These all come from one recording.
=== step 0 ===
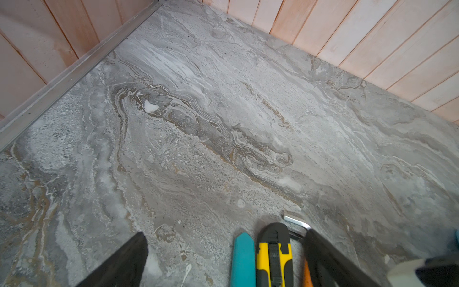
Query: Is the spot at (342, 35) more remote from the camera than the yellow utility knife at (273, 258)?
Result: Yep.
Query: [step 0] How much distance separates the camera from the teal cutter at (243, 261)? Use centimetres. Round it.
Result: 17
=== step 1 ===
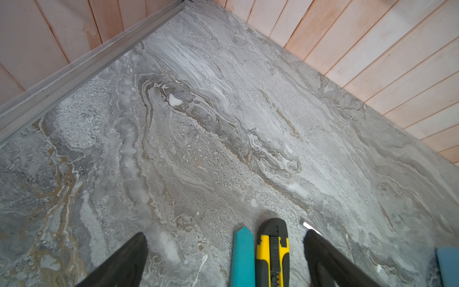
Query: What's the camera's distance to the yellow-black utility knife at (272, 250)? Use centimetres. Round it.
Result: 19
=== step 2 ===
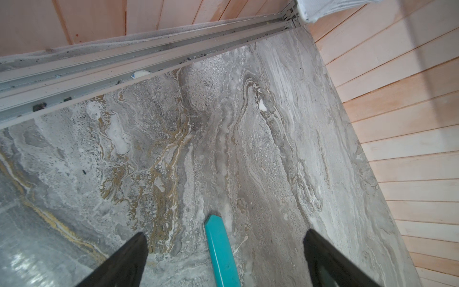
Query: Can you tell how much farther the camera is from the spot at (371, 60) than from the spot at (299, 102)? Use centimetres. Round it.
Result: 6
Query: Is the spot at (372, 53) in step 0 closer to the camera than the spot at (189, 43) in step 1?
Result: Nope.
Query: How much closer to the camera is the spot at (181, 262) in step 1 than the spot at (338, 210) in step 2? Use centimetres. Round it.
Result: 19
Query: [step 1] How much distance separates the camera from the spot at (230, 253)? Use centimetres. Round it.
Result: 19
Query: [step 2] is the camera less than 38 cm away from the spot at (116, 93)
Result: Yep.
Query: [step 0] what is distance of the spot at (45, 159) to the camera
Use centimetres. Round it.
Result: 18
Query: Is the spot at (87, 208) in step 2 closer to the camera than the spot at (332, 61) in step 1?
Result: Yep.
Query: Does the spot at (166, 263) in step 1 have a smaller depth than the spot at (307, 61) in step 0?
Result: Yep.
